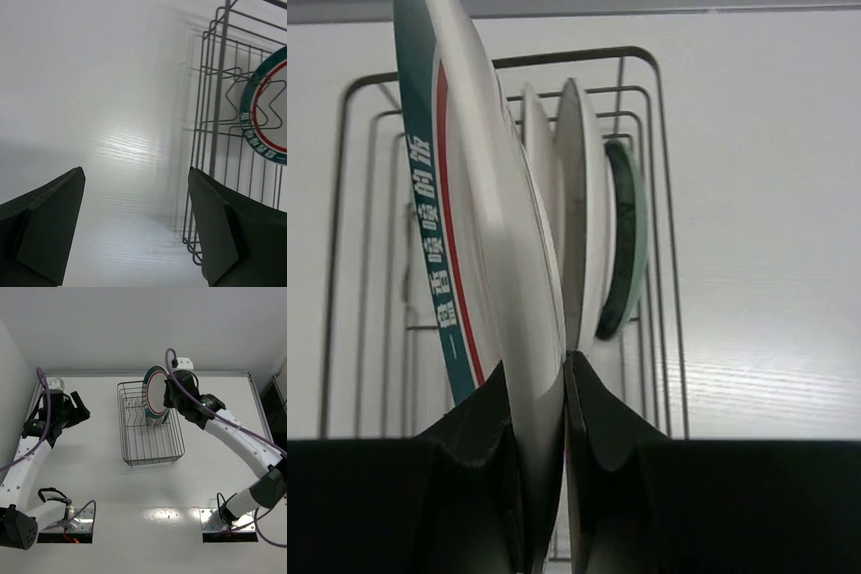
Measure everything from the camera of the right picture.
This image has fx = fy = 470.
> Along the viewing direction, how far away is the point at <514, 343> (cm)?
9.4cm
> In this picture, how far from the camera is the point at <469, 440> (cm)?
7.7cm
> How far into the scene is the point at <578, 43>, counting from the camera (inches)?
18.9in
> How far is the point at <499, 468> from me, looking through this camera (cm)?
6.5cm
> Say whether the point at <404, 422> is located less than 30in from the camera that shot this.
Yes
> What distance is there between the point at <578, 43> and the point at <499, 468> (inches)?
19.6in
